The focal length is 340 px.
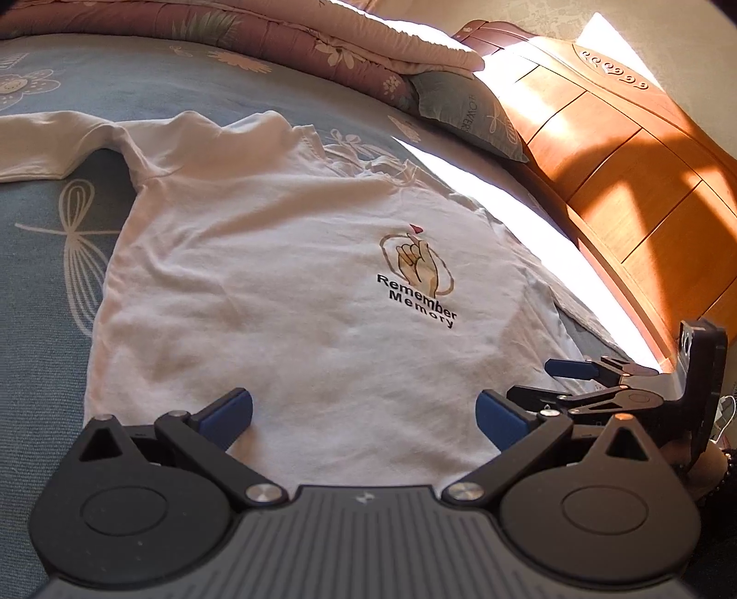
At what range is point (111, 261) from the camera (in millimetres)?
146

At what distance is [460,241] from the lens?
1.268 ft

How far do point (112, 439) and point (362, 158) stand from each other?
439 millimetres

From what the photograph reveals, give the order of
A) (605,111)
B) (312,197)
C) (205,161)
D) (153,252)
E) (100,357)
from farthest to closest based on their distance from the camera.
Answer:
(605,111) > (312,197) > (205,161) > (153,252) > (100,357)

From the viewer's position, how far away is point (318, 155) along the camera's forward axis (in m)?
0.369

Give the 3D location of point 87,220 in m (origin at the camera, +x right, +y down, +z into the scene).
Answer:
(-0.172, -0.056, 0.156)

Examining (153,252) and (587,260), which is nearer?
(153,252)

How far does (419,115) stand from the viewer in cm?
85.6

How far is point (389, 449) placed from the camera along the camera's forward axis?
16.9 cm

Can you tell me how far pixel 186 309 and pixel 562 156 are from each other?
1.120 metres

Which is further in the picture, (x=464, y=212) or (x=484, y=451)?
(x=464, y=212)

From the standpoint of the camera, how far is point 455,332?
0.861 feet

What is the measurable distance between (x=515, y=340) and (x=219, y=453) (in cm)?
28.9

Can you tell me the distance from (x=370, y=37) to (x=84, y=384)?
0.986 meters

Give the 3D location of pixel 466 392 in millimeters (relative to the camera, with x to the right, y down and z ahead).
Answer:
(70, 55, 223)

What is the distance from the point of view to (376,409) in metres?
0.182

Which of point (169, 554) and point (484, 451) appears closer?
point (169, 554)

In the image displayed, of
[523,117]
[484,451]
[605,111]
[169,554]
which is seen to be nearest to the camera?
[169,554]

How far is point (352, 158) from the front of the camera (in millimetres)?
406

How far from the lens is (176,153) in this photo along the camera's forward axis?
8.45 inches

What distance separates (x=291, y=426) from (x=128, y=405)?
7.6 centimetres

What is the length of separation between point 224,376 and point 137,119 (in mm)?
296

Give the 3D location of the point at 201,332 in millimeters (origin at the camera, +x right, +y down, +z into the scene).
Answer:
(-82, 11, 159)
